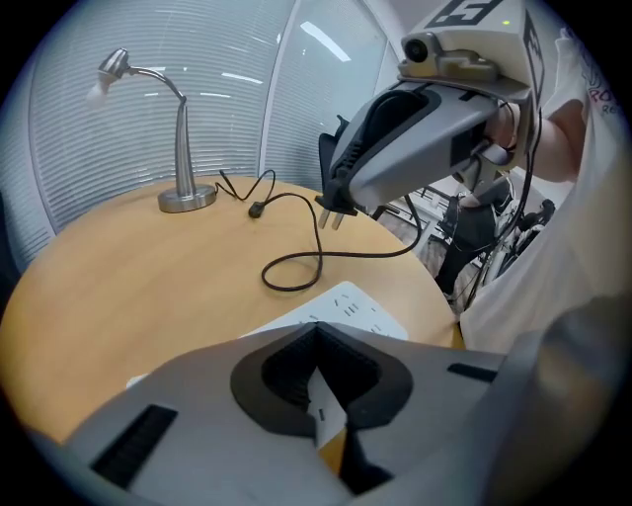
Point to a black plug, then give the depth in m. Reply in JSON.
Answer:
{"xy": [334, 203], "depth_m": 0.081}

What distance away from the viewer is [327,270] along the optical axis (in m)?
0.209

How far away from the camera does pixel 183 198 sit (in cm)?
26.5

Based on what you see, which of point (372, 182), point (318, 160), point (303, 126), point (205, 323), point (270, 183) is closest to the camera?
point (372, 182)

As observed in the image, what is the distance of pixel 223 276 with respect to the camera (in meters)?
0.160

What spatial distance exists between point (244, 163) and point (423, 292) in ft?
2.987

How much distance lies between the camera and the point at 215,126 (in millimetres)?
478

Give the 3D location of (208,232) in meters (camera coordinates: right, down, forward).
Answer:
(-0.182, -0.031, 0.224)

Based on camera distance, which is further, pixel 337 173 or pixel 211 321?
pixel 211 321

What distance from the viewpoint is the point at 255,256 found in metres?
0.201

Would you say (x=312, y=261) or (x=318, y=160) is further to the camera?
(x=318, y=160)

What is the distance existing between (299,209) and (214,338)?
348 millimetres

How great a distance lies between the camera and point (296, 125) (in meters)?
0.754

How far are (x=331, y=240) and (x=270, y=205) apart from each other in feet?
0.660

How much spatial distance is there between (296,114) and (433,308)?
1.088m

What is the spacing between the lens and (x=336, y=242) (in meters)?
0.287

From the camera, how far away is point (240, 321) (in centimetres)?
12.2

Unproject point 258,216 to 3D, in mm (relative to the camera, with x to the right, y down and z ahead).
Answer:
(-120, -72, 300)

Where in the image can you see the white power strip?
[348,304]
